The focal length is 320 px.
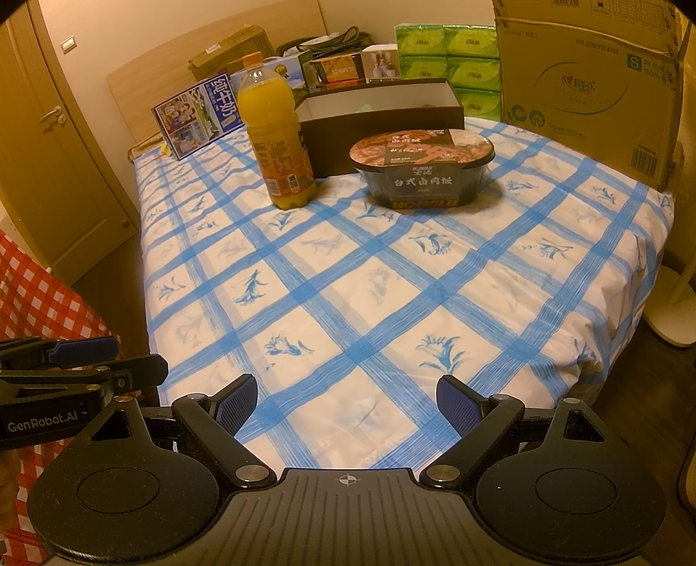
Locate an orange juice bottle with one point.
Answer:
(279, 139)

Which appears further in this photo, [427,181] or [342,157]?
[342,157]

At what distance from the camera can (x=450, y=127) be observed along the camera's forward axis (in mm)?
466

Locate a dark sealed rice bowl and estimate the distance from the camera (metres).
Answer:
(424, 168), 0.397 metres

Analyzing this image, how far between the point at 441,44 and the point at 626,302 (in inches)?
26.99

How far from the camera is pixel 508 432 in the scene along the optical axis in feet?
0.23

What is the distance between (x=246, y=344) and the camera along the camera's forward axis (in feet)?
1.21

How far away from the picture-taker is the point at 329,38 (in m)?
1.32

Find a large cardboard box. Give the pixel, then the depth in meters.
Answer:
(587,87), 0.382 meters

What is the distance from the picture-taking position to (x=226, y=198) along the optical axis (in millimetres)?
628

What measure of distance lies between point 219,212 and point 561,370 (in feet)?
2.03

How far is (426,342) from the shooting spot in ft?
1.05

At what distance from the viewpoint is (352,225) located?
47.1cm

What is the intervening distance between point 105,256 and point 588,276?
91.90 inches

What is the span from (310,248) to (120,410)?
401 mm

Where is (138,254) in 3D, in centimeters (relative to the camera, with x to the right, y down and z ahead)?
(-117.8, -26.4, 156.4)

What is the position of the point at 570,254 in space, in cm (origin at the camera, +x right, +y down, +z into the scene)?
(28.7, -6.1, 34.6)

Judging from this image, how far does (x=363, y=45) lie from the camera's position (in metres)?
1.33

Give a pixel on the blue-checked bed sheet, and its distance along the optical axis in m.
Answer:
(392,279), 0.387 m

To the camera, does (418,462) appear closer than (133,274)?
Yes

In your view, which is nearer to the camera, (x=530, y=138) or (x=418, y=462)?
(x=418, y=462)
